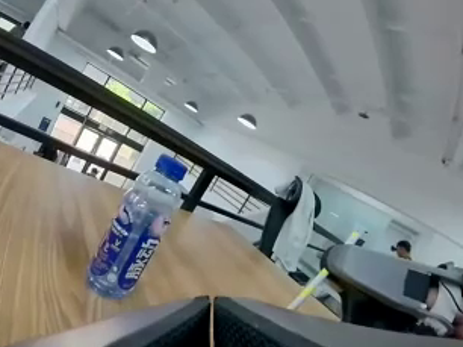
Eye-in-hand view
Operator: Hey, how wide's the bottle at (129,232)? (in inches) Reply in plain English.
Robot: Maybe 2.4 in.
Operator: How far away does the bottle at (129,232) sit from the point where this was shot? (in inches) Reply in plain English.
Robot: The depth is 10.5 in.
